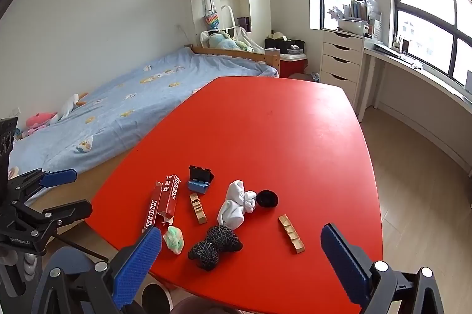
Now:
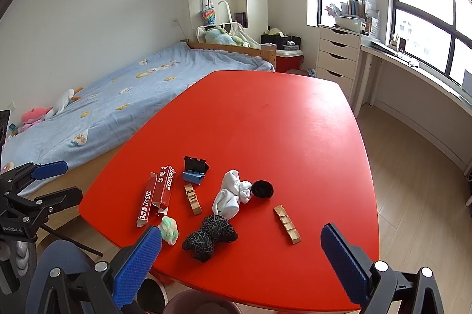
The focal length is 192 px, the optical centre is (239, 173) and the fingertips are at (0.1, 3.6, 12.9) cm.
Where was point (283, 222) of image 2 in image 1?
[287, 231]
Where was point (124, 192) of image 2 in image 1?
[130, 200]
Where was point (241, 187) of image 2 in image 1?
[246, 197]
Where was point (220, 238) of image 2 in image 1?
[224, 248]
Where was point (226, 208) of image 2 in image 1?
[231, 218]
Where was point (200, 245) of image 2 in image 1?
[205, 255]
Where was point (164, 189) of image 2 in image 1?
[169, 199]
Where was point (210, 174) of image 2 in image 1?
[215, 184]
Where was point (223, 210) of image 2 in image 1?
[228, 220]
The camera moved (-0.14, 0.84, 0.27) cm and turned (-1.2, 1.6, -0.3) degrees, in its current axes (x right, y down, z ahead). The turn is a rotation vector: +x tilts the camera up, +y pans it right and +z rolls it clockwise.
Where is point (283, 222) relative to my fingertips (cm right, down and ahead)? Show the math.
In image 1: (287, 231)
Lens distortion: small
Corrected for the turn = (287, 231) rotated by (1.2, -1.6, 0.3) degrees = (281, 227)
Shift in y = 227 - 222 = 5 px, too small to triangulate
Estimated depth ≈ 24.0 cm
Right of the camera ≈ 5.7 cm
Down from the camera ≈ 6.5 cm
Offset = (right, down, depth) - fingertips = (5.7, 6.5, 24.0) - (0.1, 3.6, 12.9) = (5.6, 2.9, 11.1) cm
Between the fingers? no
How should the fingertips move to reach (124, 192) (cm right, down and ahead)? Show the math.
In image 1: (130, 200)
Lens distortion: too large to triangulate
Estimated depth ≈ 29.5 cm
Right of the camera ≈ -20.5 cm
Down from the camera ≈ 3.4 cm
Offset = (right, down, depth) - fingertips = (-20.5, 3.4, 29.5) - (0.1, 3.6, 12.9) = (-20.6, -0.2, 16.6) cm
Between the fingers? no
